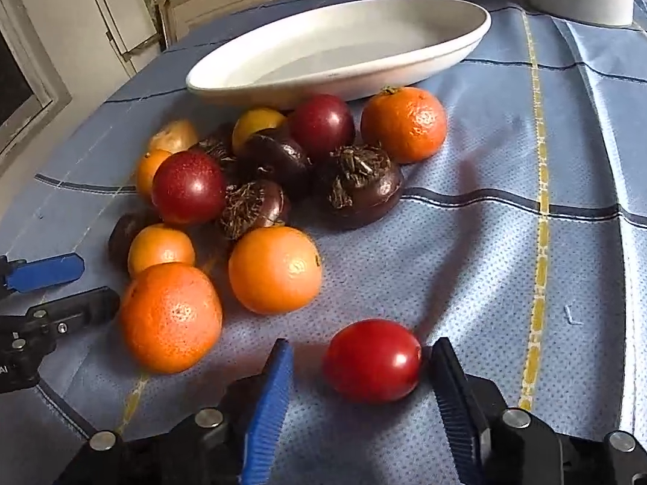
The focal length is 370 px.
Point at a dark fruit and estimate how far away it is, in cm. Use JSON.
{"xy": [360, 185], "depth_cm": 16.1}
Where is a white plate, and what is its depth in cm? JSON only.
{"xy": [353, 49], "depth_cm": 31.1}
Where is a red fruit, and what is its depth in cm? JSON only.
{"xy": [189, 188], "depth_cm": 15.3}
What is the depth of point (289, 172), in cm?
17.2
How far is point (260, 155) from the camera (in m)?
0.172
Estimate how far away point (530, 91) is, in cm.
22.2
